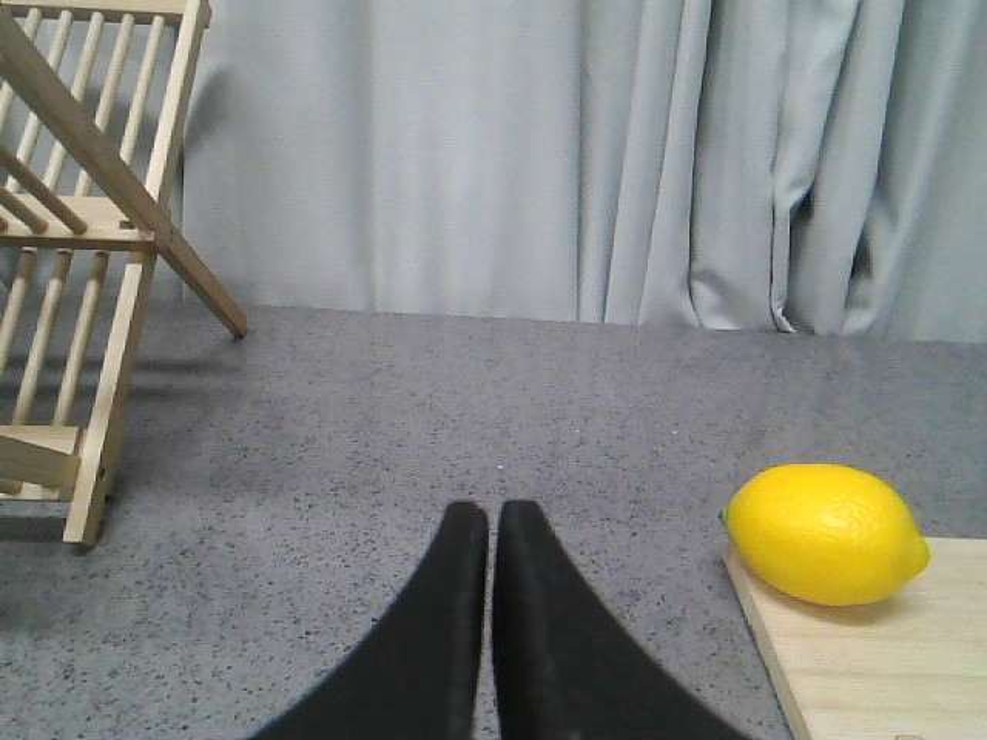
Distance between end-effector fingertips and the lemon, in centimeters? Answer in JSON.
Answer:
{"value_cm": 28.1}
How much does the wrist need to advance for the fingertips to be even with the wooden drying rack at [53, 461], in centimeters? Answer in JSON.
Answer:
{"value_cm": 24.8}
I need to center on the wooden drying rack. Shift left or right? Answer in JSON.
Answer:
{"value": "left"}
